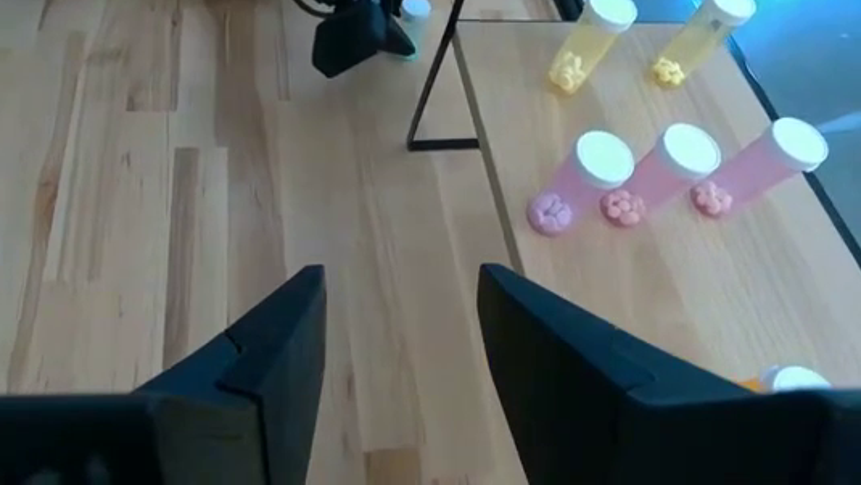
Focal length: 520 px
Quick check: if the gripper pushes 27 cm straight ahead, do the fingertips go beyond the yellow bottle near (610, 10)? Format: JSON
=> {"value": true}
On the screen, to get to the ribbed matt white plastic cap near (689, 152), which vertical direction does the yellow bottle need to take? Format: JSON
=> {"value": "down"}
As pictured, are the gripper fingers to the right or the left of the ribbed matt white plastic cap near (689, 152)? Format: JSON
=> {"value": "left"}
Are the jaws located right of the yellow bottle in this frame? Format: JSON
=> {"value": false}
